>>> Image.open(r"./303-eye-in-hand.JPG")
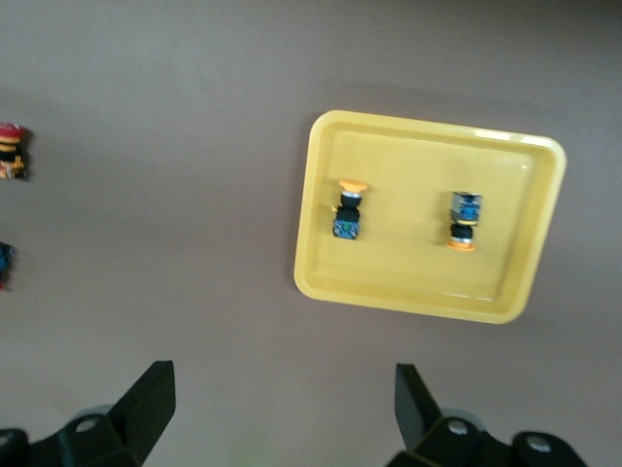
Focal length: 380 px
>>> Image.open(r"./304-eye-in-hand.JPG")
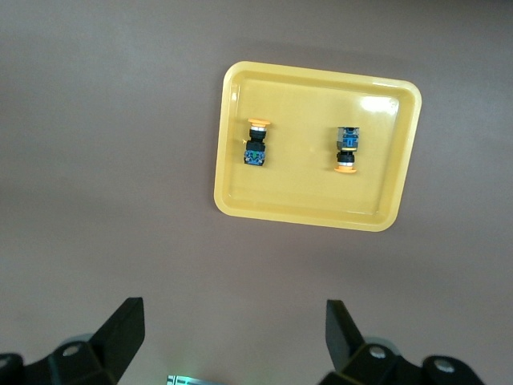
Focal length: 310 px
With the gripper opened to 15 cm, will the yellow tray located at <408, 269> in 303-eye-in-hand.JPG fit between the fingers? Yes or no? No.
